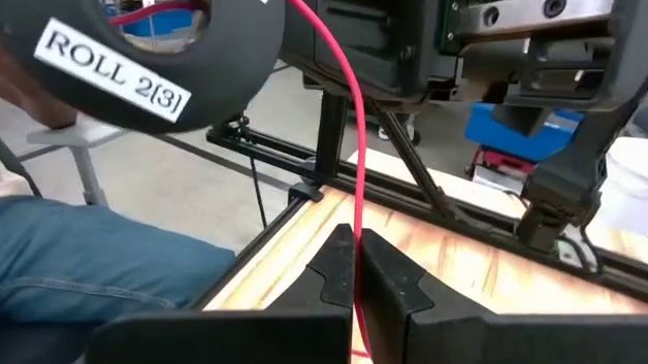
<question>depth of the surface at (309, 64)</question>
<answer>12.6 cm</answer>
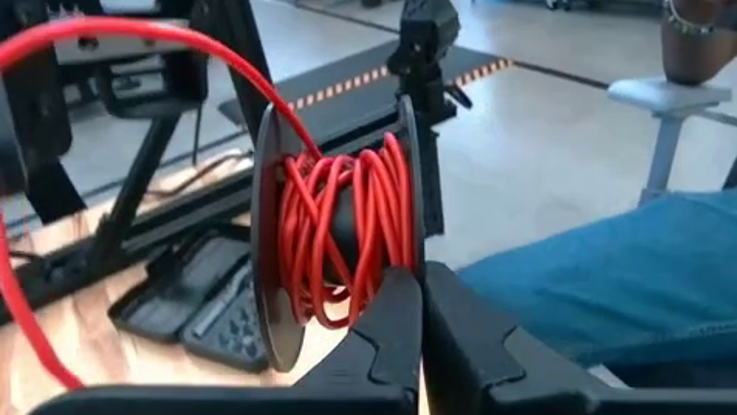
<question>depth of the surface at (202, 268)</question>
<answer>54.1 cm</answer>
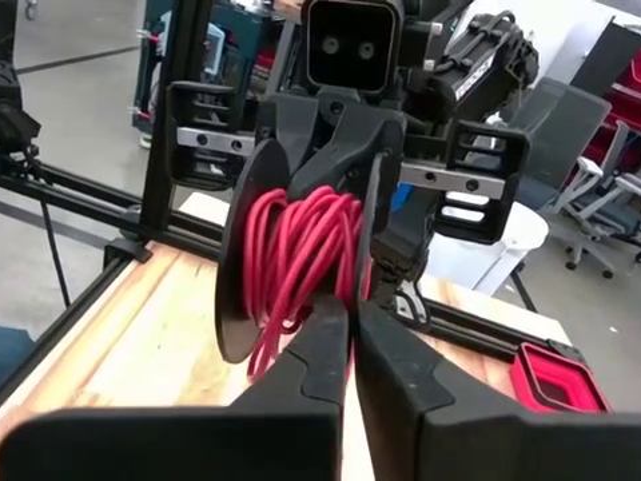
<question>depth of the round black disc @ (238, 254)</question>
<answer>12.2 cm</answer>
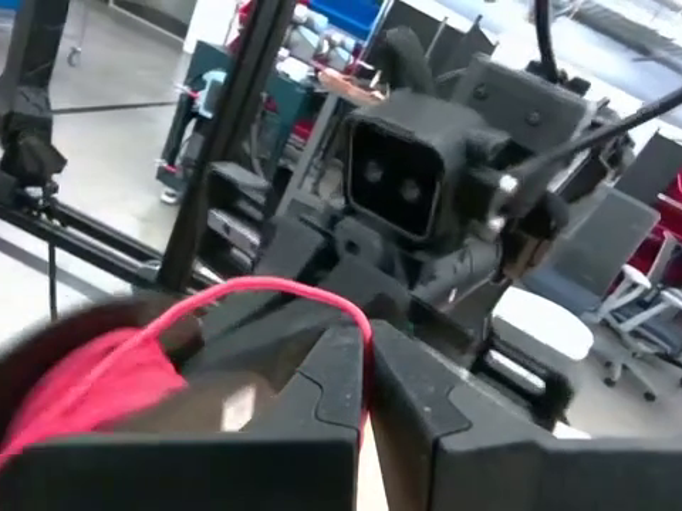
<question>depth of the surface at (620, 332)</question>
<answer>324.6 cm</answer>
